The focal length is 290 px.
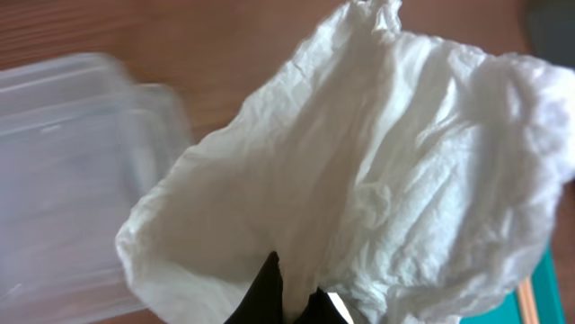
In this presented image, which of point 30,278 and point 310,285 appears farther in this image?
point 30,278

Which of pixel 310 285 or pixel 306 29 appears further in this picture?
pixel 306 29

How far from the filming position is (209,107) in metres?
0.305

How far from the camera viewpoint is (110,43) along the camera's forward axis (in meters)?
0.306

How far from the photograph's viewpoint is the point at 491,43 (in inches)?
11.55

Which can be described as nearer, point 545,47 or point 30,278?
point 545,47

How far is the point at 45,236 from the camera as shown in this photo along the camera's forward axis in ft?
1.009

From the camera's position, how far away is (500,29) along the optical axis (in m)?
0.293

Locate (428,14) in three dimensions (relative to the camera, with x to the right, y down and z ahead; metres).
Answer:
(0.141, -0.151, 0.295)

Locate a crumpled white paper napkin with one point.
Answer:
(360, 171)

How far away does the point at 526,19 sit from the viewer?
0.288m

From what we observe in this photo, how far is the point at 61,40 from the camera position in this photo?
1.008 ft

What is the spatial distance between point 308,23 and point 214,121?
0.461 feet

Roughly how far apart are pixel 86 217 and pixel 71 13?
0.709 ft

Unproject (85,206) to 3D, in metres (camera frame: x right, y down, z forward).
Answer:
(-0.215, 0.046, 0.305)

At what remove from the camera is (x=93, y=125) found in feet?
0.982

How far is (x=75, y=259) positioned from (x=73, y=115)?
15.3 centimetres

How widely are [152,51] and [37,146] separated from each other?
155 mm
